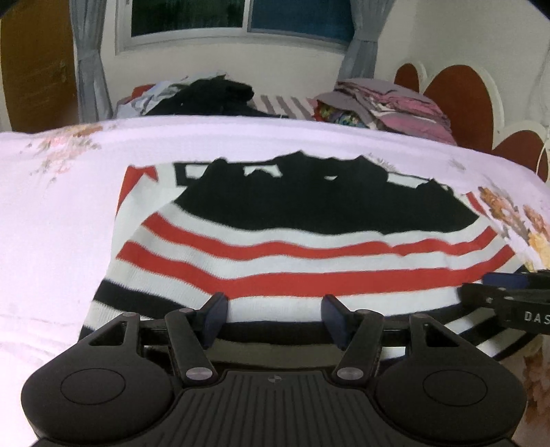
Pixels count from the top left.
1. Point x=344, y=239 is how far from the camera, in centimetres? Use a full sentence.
Relative to the camera, point x=344, y=239 sits at a depth of 22.0cm.
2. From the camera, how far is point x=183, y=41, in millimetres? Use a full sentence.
Measured from the camera, point x=183, y=41 is 1229mm away.
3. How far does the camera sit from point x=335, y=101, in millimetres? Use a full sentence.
Measured from the camera, point x=335, y=101 is 1155mm away.
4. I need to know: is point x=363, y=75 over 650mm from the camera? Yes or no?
Yes
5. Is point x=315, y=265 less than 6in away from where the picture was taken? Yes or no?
No
